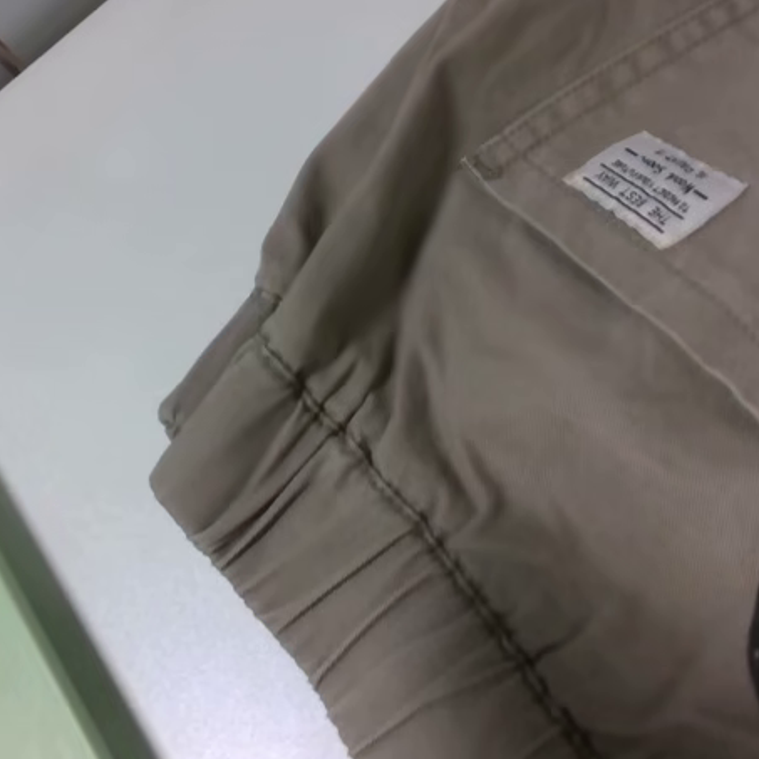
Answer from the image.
**From the wrist camera view, how far is the elastic gathers @ (384, 511) from the fingertips?
1. 5.5 cm
2. 9.9 cm**
2

**Is the sewn label @ (652, 183) higher or lower than the gripper's aim point in the wrist camera, and by what distance?
1. down by 2.4 cm
2. up by 2.4 cm**
2

**Test item: indicate whether the sewn label @ (652, 183) is located left or right of the gripper.
1. left
2. right**
2

**how far do the fingers have to go forward to get to the sewn label @ (652, 183)
1. 12.3 cm
2. 24.1 cm**
1

